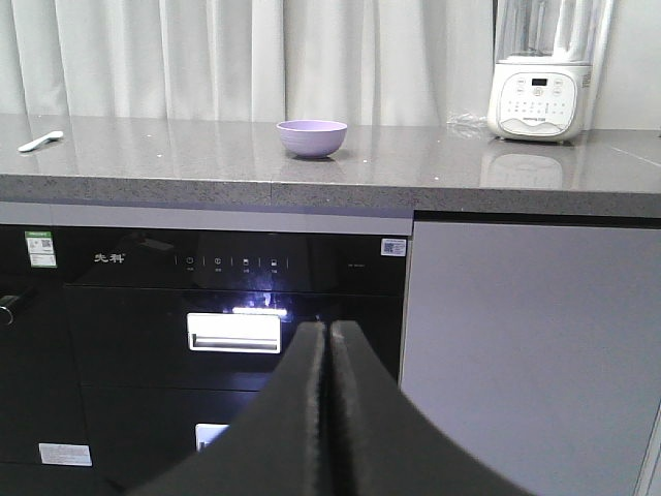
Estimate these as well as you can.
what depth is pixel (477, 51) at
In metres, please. About 1.322 metres from the camera.
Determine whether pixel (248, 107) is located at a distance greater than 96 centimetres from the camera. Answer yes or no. Yes
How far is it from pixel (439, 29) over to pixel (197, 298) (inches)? Just about 36.4 inches.
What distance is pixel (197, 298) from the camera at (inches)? It's about 34.9 inches away.
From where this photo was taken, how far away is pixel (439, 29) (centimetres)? I'd estimate 132.4 centimetres.
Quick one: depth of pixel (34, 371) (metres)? Around 0.951 metres.
